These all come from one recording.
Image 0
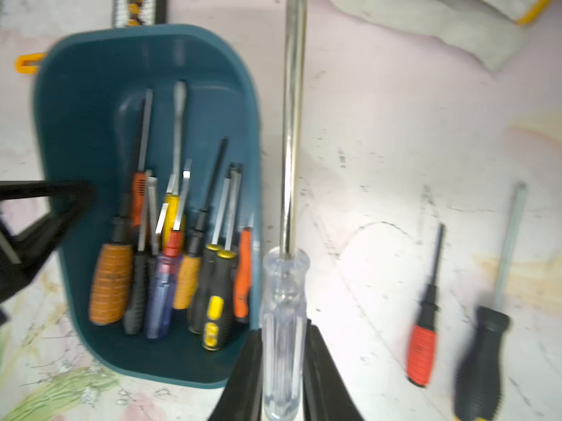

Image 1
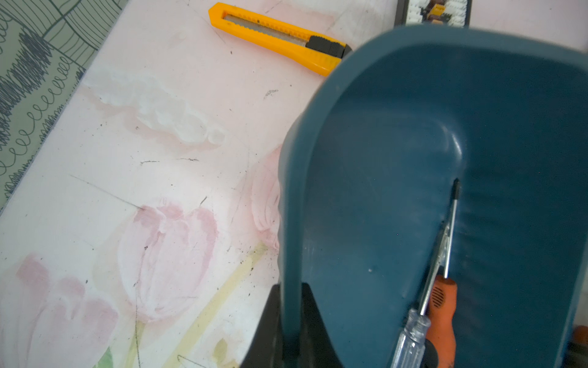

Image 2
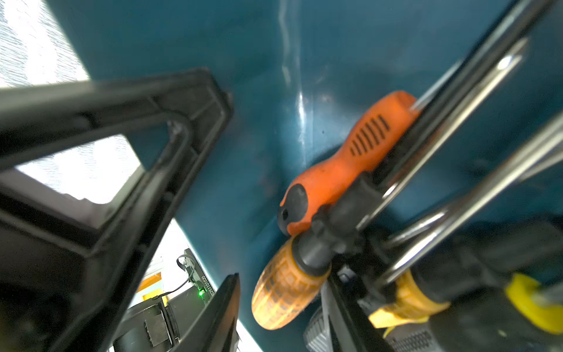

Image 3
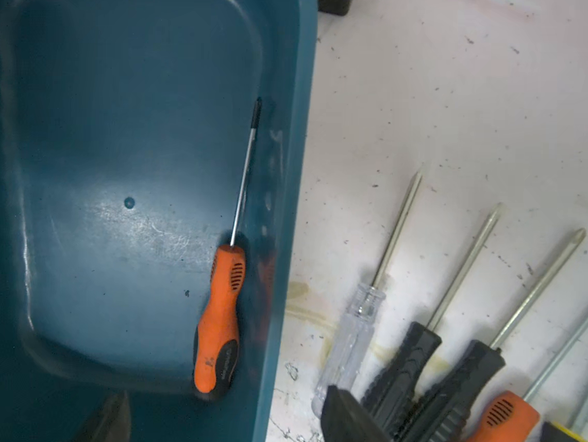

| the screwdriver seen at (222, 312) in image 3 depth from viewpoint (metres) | 0.185 |
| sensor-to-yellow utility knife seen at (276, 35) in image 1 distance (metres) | 0.207 |
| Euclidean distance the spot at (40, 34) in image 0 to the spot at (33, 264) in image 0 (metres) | 0.411 |
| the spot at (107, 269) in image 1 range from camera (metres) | 0.188 |
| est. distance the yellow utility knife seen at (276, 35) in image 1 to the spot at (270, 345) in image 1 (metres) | 0.233 |
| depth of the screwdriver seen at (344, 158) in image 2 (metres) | 0.075 |
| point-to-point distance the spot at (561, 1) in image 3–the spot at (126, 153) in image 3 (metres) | 0.249 |
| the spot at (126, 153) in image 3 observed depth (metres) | 0.178 |
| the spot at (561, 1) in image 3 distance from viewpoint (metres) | 0.220 |
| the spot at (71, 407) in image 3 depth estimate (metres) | 0.181 |
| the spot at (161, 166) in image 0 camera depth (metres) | 0.224 |
